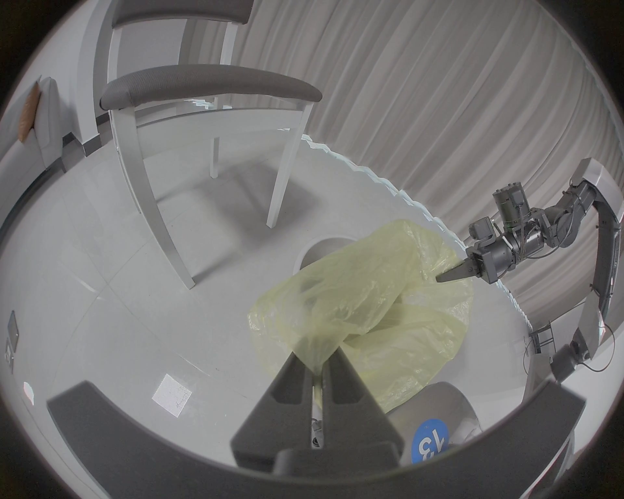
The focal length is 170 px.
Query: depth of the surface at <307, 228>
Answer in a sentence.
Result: The depth is 26.0 in.
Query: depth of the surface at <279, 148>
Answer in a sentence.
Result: The depth is 39.4 in.
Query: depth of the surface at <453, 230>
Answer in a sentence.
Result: The depth is 50.5 in.
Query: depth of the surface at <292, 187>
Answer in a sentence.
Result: The depth is 30.7 in.
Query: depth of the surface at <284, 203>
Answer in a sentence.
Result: The depth is 27.6 in.
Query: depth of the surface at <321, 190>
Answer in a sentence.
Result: The depth is 33.6 in.
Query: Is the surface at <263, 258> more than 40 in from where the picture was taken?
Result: no
